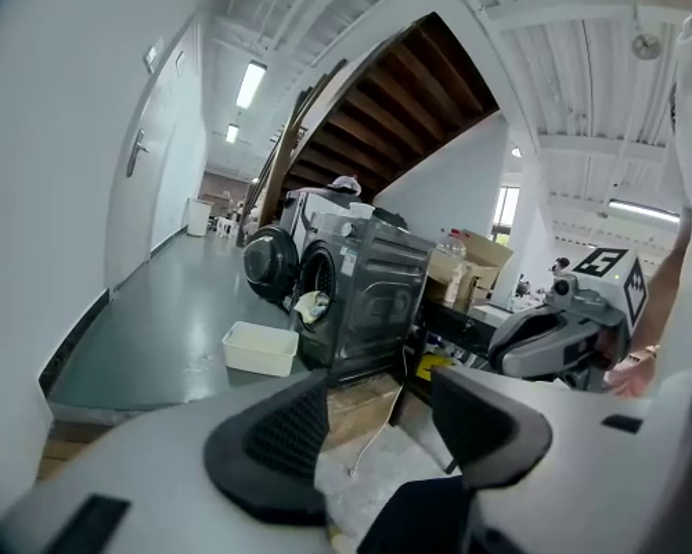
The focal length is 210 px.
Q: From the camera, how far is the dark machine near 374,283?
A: about 3.1 feet
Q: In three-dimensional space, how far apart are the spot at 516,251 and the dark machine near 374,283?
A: about 7.7 feet
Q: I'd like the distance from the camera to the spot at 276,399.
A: about 0.3 feet
